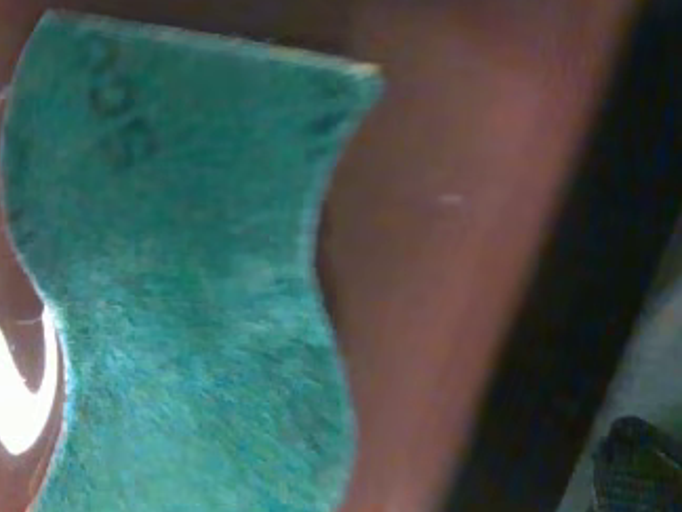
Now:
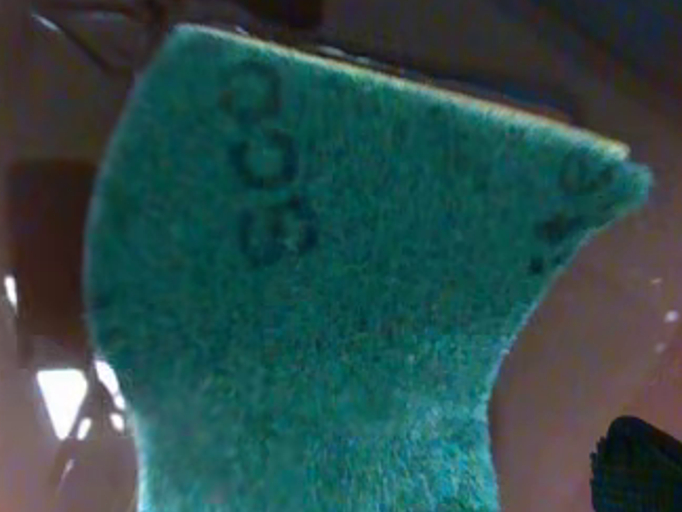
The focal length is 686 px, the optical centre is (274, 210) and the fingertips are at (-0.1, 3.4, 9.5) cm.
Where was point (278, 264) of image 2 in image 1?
[133, 168]
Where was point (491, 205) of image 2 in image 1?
[271, 112]
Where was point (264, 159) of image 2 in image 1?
[111, 96]
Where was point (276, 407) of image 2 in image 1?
[146, 271]
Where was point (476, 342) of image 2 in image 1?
[283, 214]
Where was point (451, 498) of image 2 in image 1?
[293, 338]
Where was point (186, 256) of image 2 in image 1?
[68, 171]
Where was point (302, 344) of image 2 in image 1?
[157, 223]
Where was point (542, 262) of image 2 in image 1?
[316, 150]
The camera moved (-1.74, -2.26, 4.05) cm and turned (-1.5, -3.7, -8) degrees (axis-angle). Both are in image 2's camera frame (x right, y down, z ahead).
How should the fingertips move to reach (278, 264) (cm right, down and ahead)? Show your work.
Same point in image 1: (133, 168)
Lens distortion: small
With the camera's turn undone = (133, 168) rotated by (1.5, 3.7, 8) degrees = (187, 135)
Parallax in y = 135 − 264 = -129 px
Pixels from centre = 135 − 210 = -75 px
Depth = (focal length × move down − pixels from centre × move ahead) ÷ parallax = (686 × (-2.26) − (-75) × 4.05) ÷ (-129) = (-1550.36 − (-303.75)) ÷ (-129) = -1246.61 ÷ (-129) = 9.7 cm
Right of the camera = (x − centre x) × depth ÷ focal length = (278 − 274) × 9.7 ÷ 686 = 0.1 cm
Down from the camera = (y − centre y) × depth ÷ focal length = (264 − 210) × 9.7 ÷ 686 = 0.8 cm
From the fingertips = (right, down, depth) − fingertips = (0.1, 0.8, 9.7) − (-0.1, 3.4, 9.5) = (0.2, -2.6, 0.2) cm
Between the fingers? no
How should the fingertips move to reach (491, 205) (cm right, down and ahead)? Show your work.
Same point in image 1: (271, 112)
Lens distortion: small
With the camera's turn undone = (271, 112) rotated by (1.5, 3.7, 8) degrees = (330, 97)
Parallax in x = 330 − 491 = -161 px
Pixels from centre = 330 − 274 = 56 px
Depth = (focal length × move right − pixels from centre × move ahead) ÷ parallax = (686 × (-1.74) − 56 × 4.05) ÷ (-161) = (-1193.64 − 226.8) ÷ (-161) = -1420.44 ÷ (-161) = 8.8 cm
Right of the camera = (x − centre x) × depth ÷ focal length = (491 − 274) × 8.8 ÷ 686 = 2.8 cm
Down from the camera = (y − centre y) × depth ÷ focal length = (205 − 210) × 8.8 ÷ 686 = -0.1 cm
From the fingertips = (right, down, depth) − fingertips = (2.8, -0.1, 8.8) − (-0.1, 3.4, 9.5) = (2.9, -3.5, -0.7) cm
Between the fingers? no
